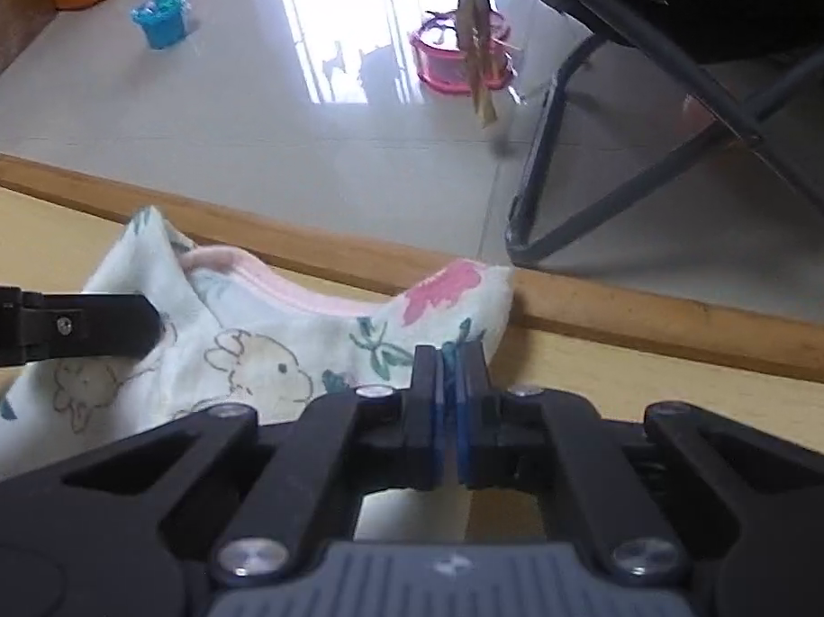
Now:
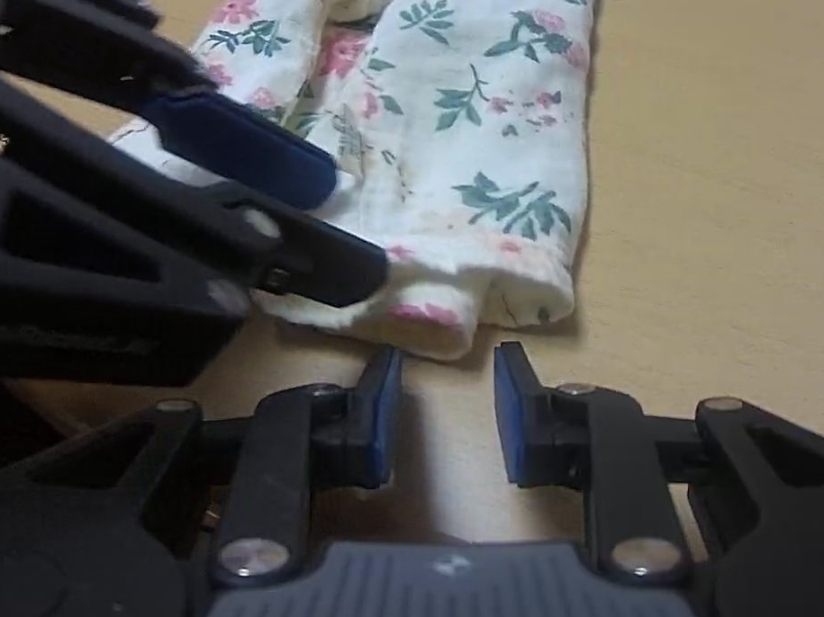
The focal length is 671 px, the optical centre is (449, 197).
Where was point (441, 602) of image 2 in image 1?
on the gripper
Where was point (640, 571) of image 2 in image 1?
on the gripper
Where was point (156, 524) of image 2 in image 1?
on the gripper
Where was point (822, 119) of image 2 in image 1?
out of view
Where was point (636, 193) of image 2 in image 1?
out of view
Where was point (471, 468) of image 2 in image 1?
out of view
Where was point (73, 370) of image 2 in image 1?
on the gripper
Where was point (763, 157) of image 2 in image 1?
out of view
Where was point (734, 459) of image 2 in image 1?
on the gripper
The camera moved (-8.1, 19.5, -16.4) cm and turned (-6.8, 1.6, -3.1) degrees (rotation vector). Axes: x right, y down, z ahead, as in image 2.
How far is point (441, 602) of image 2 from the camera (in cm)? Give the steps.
Same point in image 1: it moves with the camera, so can't triangulate
Estimated depth ~ 4.8 cm
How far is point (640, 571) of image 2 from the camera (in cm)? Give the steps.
Same point in image 1: it moves with the camera, so can't triangulate
Estimated depth ~ 5.3 cm
